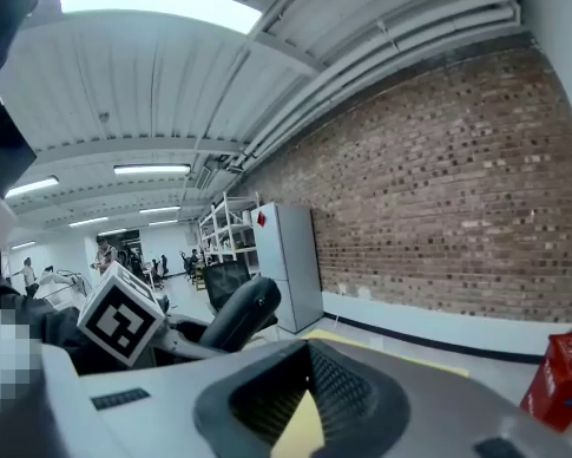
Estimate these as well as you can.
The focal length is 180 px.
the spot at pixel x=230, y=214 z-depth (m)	2.93
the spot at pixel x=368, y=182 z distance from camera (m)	1.56
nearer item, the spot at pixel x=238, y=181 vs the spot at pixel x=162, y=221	spot at pixel x=238, y=181
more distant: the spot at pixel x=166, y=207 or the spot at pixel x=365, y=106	spot at pixel x=166, y=207
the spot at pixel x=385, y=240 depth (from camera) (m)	1.47
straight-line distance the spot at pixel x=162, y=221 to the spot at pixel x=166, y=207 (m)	0.50
